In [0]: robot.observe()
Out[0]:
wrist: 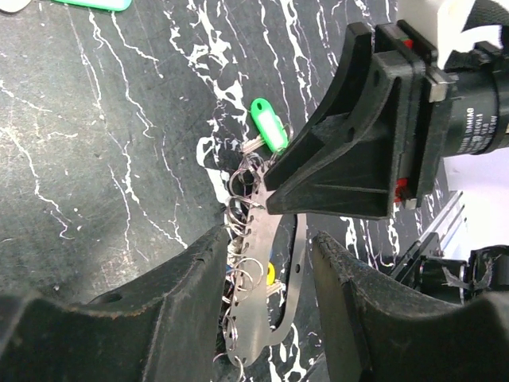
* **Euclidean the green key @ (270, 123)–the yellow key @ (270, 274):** 117 millimeters.
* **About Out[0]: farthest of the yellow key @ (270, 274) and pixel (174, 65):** The yellow key @ (270, 274).
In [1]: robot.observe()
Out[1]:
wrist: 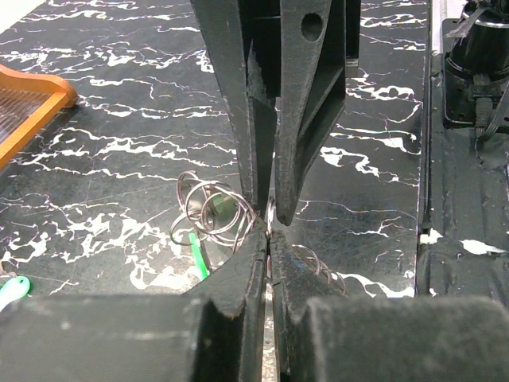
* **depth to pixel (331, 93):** 176 millimeters.
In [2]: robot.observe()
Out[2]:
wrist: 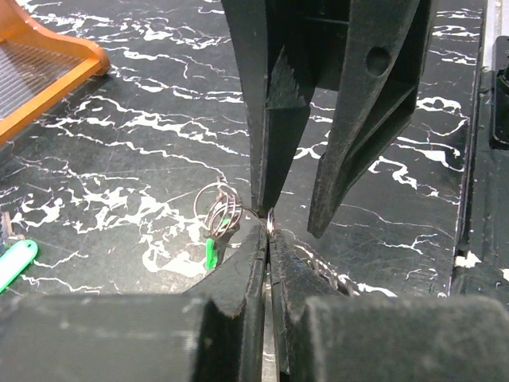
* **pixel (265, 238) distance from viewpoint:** 135 millimeters.
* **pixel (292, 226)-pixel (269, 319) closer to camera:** Pixel (269, 319).
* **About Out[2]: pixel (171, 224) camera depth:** 283 millimeters.
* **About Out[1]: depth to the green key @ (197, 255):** 280 millimeters.
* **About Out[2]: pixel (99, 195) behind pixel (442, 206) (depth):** 42 millimeters.
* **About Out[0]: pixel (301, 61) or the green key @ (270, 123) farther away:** Pixel (301, 61).
